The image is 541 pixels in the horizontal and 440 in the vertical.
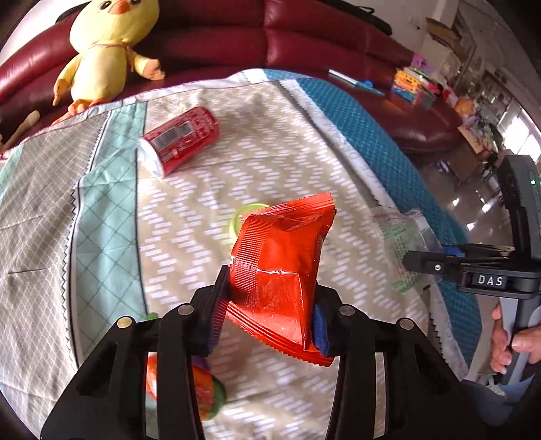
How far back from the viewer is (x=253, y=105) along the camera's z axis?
1.108 ft

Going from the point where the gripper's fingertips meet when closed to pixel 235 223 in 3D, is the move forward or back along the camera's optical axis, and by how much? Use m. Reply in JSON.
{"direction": "forward", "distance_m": 0.070}

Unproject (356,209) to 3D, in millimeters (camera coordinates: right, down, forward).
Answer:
(120, -14, 254)

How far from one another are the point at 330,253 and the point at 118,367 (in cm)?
20.8

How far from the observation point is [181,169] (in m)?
0.238

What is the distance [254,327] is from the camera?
0.311 feet

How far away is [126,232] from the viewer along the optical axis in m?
0.181

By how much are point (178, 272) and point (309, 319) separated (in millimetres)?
133

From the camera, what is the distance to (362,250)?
0.726 feet

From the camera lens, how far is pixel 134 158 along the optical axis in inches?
8.62

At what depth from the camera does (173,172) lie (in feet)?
0.768

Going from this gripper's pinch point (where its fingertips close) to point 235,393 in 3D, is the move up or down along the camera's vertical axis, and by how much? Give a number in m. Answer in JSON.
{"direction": "down", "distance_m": 0.105}

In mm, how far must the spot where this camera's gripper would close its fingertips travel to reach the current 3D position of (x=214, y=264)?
71

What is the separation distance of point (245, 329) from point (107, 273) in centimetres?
15.2

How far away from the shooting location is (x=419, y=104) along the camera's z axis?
102.3 cm

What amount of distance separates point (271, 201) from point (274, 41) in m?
0.955

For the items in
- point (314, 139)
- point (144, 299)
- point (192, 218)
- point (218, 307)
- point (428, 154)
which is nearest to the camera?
point (218, 307)

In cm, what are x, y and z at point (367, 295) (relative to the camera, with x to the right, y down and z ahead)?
(10.9, 8.0, 19.1)

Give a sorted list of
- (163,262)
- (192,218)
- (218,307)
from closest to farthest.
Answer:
(218,307) → (163,262) → (192,218)

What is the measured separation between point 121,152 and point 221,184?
0.153 meters

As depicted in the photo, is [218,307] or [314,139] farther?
[314,139]

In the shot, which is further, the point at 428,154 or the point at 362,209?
the point at 428,154

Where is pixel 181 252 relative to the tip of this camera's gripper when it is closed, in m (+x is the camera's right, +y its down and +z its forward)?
(-0.078, -0.004, 0.053)

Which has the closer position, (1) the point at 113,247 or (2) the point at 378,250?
(1) the point at 113,247

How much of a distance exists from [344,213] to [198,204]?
174mm

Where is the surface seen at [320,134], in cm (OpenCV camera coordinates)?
(9.3, -14.1, 31.5)

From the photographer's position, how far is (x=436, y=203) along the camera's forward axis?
29.7 cm
